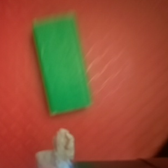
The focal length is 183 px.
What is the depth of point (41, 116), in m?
0.143
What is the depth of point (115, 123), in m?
0.145
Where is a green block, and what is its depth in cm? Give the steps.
Pixel: (60, 64)
Opposite edges: (52, 17), (72, 111)
Apparent size = √((72 − 52)² + (111 − 17)²) = 96 px
Actual size ≈ 6.7 cm
Distance = focal length × actual size / apparent size = 183 × 6.7 / 96 = 12.8 cm
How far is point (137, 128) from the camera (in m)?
0.146
